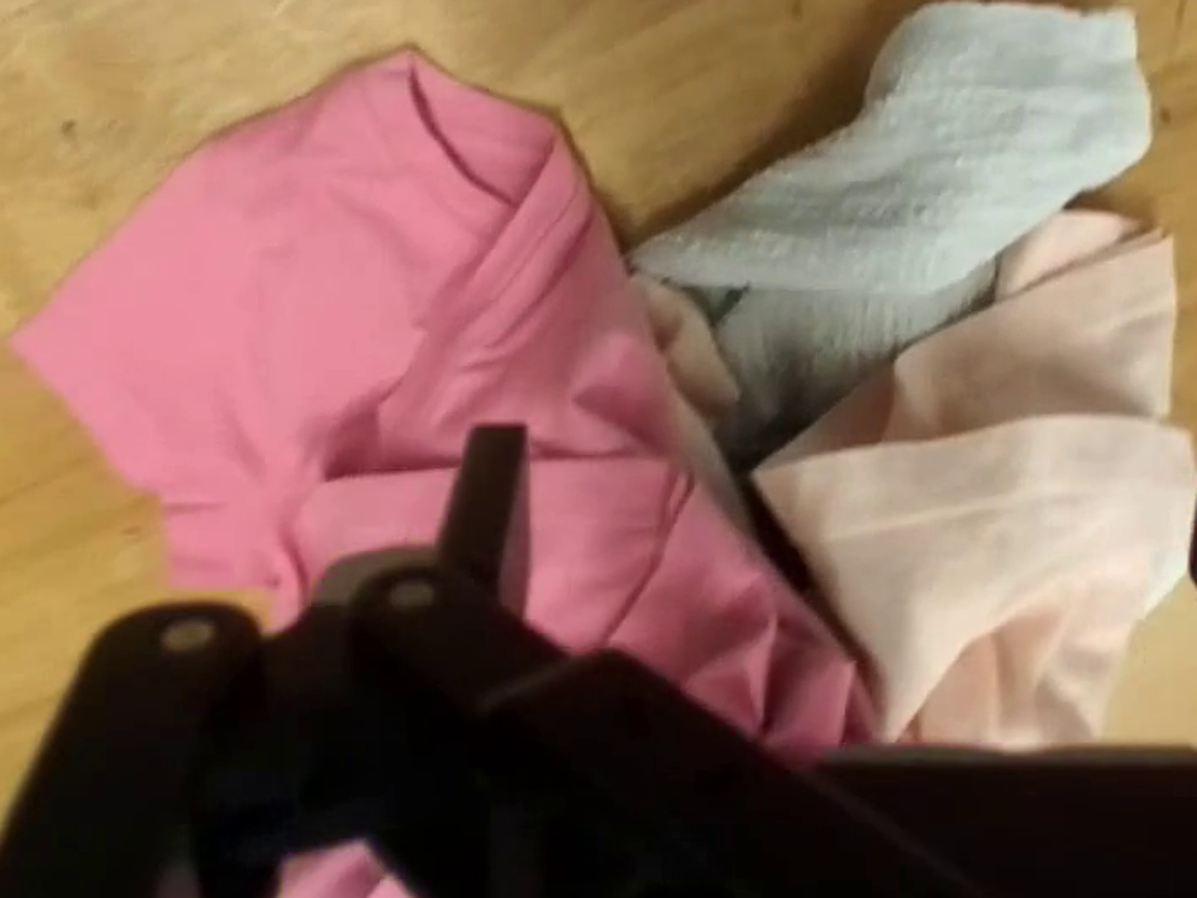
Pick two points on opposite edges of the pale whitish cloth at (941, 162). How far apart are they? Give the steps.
Actual size ≈ 14.5 cm
Edge pixels: (721, 351), (1119, 11)
Apparent size = √((1119 - 721)² + (351 - 11)²) = 523 px
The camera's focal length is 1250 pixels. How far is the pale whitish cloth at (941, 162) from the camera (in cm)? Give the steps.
Depth = focal length · actual size / apparent size = 1250 · 14.5 / 523 = 34.7 cm
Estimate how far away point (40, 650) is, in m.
0.404
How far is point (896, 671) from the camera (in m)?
0.306
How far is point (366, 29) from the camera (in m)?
0.344
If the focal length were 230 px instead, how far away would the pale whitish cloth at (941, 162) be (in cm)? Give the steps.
Depth = focal length · actual size / apparent size = 230 · 14.5 / 523 = 6.4 cm
